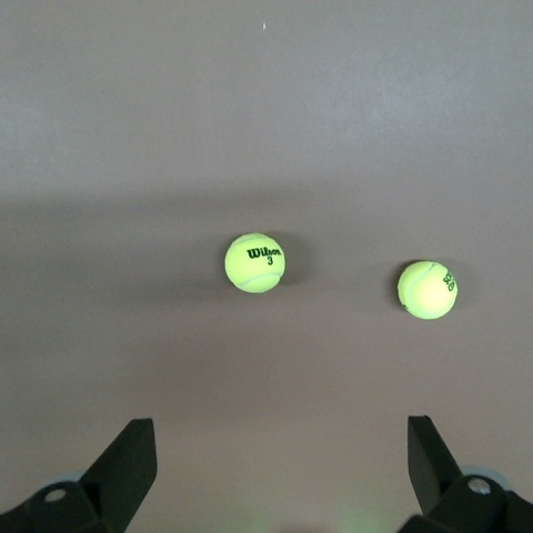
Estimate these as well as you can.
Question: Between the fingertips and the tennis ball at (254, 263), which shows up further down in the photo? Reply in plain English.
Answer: The fingertips are further down in the photo.

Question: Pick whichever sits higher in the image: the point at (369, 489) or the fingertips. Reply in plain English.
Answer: The fingertips are higher in the image.

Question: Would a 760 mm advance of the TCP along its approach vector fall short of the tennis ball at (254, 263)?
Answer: no

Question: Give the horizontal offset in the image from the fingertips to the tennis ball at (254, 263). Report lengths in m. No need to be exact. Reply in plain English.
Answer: The left/right displacement of the tennis ball at (254, 263) relative to the tool tip is 0.05 m left.

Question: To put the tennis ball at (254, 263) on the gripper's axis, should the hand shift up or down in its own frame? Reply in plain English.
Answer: In the gripper's own frame, pointing straight at the tennis ball at (254, 263) requires the gripper to move up.

